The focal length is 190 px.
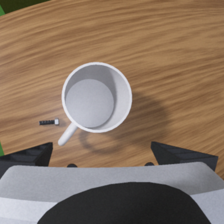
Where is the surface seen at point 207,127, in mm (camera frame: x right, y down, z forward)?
(202, 31, 379)

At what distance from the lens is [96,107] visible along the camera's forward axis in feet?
1.070

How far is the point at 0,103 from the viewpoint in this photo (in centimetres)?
29.4

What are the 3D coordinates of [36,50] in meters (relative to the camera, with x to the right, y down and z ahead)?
(-0.130, -0.109, 0.311)

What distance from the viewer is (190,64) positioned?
1.236ft

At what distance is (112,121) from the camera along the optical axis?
0.910 feet

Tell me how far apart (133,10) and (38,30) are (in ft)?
0.625

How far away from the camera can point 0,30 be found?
29.7cm

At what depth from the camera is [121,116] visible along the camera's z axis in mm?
257

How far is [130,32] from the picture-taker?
0.350m

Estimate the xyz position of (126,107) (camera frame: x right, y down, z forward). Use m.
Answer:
(0.019, -0.005, 0.253)

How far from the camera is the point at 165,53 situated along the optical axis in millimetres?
365

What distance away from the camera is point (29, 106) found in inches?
12.02
